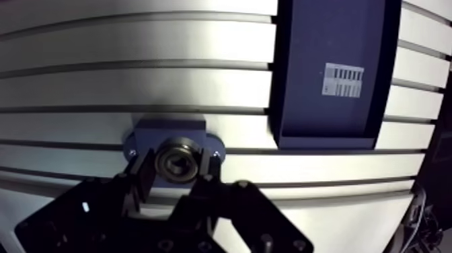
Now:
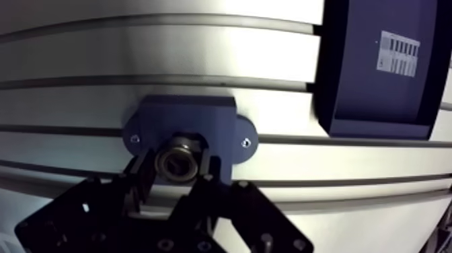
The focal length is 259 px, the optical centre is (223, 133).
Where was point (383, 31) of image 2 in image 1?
[327, 63]
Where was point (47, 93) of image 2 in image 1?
[61, 116]
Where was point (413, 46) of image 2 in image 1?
[357, 72]
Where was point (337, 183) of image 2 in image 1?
[296, 185]
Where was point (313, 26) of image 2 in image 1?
[268, 63]
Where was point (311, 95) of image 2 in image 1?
[267, 117]
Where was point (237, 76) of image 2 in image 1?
[208, 104]
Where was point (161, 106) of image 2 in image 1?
[150, 130]
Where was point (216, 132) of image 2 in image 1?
hidden
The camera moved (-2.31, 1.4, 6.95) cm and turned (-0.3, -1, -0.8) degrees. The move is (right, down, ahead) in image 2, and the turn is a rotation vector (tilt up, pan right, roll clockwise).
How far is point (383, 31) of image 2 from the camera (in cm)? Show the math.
Same point in image 1: (327, 63)
Lens distortion: too large to triangulate
Depth by eye ≈ 18.0 cm
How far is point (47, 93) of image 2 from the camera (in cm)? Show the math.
Same point in image 1: (61, 116)
Lens distortion: too large to triangulate
Depth by eye ≈ 20.4 cm
